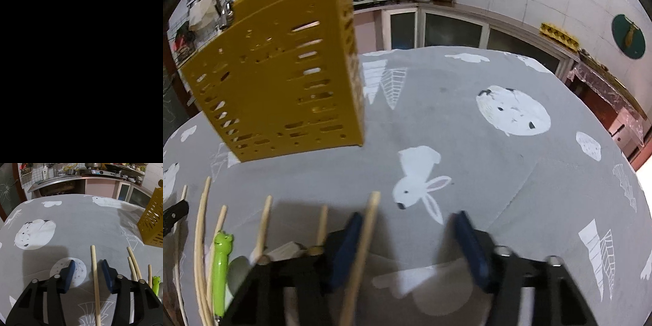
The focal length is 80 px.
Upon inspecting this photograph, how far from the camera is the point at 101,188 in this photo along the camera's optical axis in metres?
0.843

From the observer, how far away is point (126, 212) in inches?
7.83

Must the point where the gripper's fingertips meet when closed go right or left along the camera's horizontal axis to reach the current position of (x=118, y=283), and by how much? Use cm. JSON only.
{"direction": "right", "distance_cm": 2.5}

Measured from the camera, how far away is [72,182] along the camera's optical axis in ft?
2.231

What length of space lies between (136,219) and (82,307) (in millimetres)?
262

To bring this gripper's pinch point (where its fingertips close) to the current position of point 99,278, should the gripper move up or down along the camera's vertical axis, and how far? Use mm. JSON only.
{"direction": "down", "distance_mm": 21}

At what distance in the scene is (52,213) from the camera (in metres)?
0.195

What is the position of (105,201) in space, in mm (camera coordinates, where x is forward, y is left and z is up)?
(221, -76, 143)

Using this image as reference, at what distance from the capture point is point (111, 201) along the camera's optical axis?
0.729 feet

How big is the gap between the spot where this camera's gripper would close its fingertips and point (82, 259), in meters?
0.012

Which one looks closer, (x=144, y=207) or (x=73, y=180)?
(x=73, y=180)

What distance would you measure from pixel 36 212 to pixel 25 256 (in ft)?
0.483

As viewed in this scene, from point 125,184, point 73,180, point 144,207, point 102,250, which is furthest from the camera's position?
point 144,207

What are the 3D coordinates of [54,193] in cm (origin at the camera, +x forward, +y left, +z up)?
(70.0, 31.4, 56.2)

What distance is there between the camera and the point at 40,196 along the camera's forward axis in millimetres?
667

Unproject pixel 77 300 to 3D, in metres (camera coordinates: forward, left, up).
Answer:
(0.093, 0.008, -0.083)

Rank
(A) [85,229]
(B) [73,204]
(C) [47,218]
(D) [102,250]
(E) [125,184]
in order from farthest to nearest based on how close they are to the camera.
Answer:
(E) [125,184] → (B) [73,204] → (C) [47,218] → (A) [85,229] → (D) [102,250]

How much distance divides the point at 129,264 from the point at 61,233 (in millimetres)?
146

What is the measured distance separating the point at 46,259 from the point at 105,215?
17.4 centimetres

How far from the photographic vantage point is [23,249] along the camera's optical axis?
0.441ft

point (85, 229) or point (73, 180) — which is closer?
point (85, 229)

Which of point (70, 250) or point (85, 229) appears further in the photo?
point (85, 229)

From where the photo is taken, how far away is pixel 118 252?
0.133m

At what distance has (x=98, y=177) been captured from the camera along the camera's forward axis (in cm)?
63.3

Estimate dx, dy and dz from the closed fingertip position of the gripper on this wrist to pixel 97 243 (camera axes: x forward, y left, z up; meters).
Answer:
(0.013, -0.019, 0.035)

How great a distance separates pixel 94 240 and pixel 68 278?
89 mm

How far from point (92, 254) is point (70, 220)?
97 millimetres
